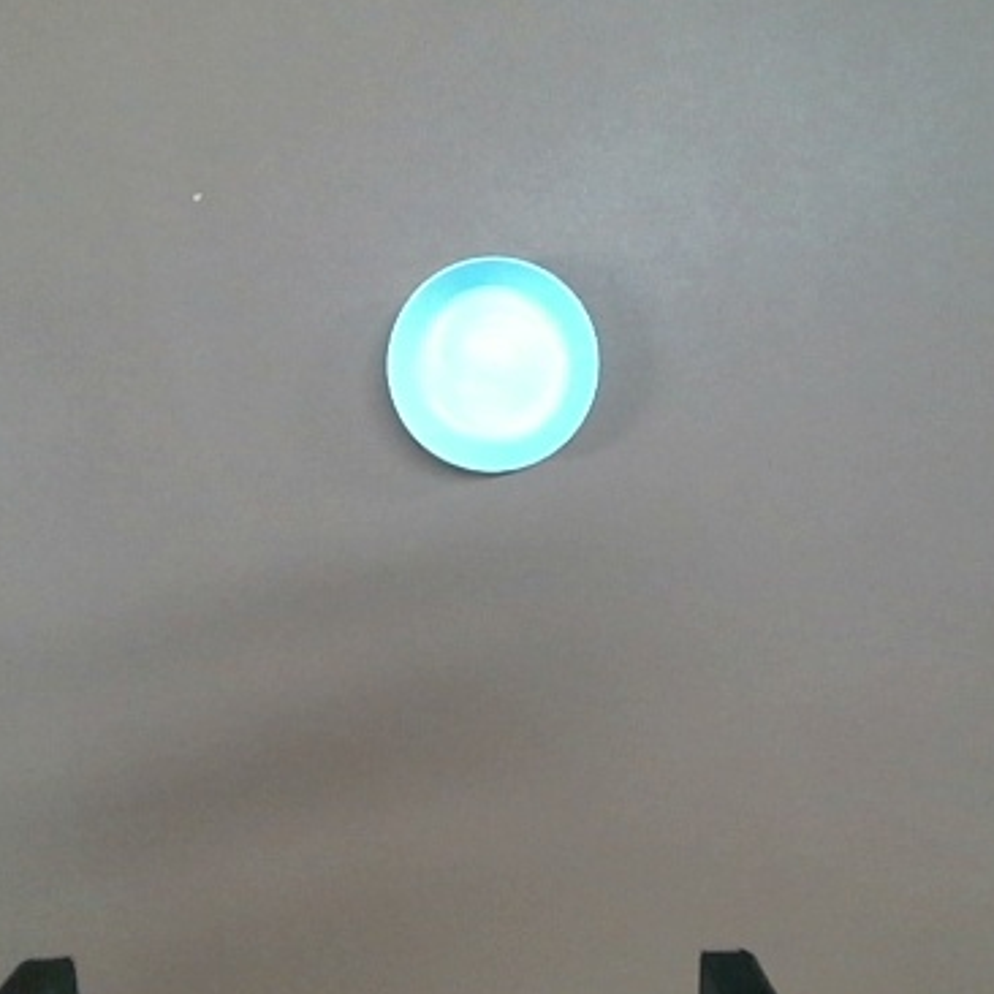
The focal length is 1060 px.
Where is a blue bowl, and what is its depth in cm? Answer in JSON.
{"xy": [492, 351], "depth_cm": 62.6}
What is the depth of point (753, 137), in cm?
60.0
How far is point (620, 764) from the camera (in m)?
0.68
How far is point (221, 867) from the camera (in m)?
0.71
